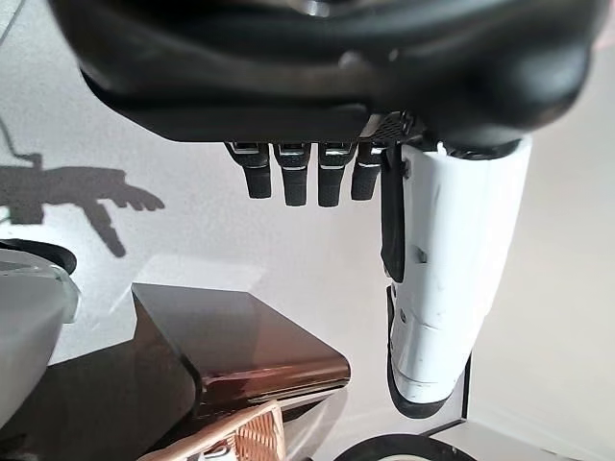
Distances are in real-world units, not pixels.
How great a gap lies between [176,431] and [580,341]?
5.075 ft

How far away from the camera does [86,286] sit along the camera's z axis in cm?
56.3

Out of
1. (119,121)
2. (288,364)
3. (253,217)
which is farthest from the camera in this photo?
(253,217)

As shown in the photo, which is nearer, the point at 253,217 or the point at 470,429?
the point at 253,217

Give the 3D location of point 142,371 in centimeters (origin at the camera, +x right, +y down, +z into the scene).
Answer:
(-32.4, 27.3, 58.0)

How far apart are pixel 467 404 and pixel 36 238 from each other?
187.4 cm

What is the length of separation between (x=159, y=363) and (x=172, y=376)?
0.250 feet

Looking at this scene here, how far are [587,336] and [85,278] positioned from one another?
5.561 ft

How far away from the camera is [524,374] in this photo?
4.592 ft

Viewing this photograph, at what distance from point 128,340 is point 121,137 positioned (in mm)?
399

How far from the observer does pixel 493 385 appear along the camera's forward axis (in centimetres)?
149.7

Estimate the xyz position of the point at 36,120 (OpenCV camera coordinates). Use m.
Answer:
(-0.473, -0.180, 0.521)

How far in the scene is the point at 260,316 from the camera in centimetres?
61.5

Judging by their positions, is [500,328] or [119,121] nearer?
[119,121]

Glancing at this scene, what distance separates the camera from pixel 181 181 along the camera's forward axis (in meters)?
0.680

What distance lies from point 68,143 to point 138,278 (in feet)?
0.906

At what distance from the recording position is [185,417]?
13.63 inches

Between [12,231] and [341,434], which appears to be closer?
[12,231]

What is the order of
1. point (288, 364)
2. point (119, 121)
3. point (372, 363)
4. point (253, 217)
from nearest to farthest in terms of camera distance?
1. point (288, 364)
2. point (119, 121)
3. point (253, 217)
4. point (372, 363)

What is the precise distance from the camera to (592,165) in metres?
1.235

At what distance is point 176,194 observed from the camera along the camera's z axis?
0.673 meters

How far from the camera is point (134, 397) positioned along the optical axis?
2.003 feet

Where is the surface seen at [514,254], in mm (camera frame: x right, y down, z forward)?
(952, 132, 1465)
